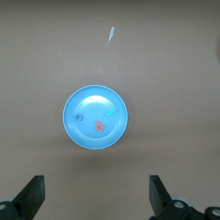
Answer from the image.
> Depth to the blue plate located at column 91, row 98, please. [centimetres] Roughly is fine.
55 centimetres from the camera.
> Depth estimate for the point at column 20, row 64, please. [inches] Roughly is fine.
It's 21 inches away.
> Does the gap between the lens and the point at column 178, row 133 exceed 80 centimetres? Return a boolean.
false
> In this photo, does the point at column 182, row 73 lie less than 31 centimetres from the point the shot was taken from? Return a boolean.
false
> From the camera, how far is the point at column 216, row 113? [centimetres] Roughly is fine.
58 centimetres, roughly.
